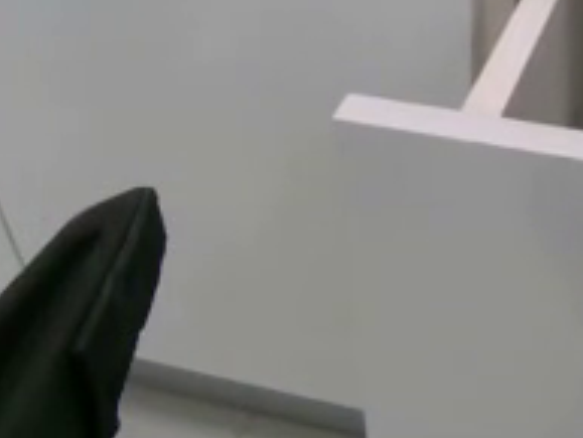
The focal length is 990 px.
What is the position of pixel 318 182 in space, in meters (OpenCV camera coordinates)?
(0.020, -0.022, 0.658)

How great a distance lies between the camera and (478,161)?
350mm

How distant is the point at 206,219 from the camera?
0.714 m

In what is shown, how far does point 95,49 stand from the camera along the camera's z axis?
662 millimetres

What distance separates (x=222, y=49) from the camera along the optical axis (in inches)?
24.43

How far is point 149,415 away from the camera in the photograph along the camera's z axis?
919 millimetres

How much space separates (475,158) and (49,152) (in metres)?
0.450

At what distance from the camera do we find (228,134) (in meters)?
0.660

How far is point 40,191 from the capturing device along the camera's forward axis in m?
0.767

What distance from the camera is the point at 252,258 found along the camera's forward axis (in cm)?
71.9

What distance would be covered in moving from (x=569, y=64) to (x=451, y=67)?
0.069m

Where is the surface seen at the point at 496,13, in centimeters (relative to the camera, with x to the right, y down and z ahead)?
(11.2, -11.1, 53.8)

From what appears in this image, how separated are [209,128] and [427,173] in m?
0.319

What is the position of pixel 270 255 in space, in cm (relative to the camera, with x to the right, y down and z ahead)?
(-1.2, 2.7, 70.9)

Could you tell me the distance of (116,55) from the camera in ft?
2.161
